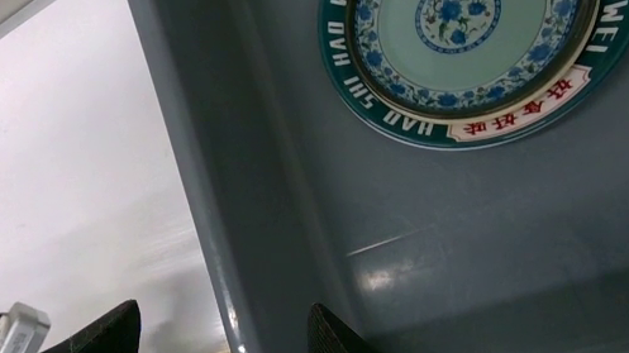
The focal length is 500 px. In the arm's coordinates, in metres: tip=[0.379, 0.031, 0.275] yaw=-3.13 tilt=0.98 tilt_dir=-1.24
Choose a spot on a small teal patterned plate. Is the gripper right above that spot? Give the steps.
Small teal patterned plate: at (462, 34)
Spot straight below the gripper: (378, 285)
Offset right in the image ≈ 0.063 m
Offset up in the image ≈ 0.173 m
Image right, in the arm's axes = (cos(yaw), sin(yaw)) = (cos(-3.13), sin(-3.13)) = (-1.000, -0.012)
Image up, in the arm's axes = (-sin(yaw), cos(yaw)) = (0.012, -1.000)
Move = offset right · image right + offset up · image up = 0.063 · (-1.000, -0.012) + 0.173 · (0.012, -1.000) = (-0.061, -0.174) m
New position = tip + move = (0.379, 0.031) + (-0.061, -0.174) = (0.318, -0.143) m
Length of the move = √((-0.061)² + (-0.174)²) = 0.184 m
Lined up (within 0.02 m)? 0.184 ≥ 0.02, so no
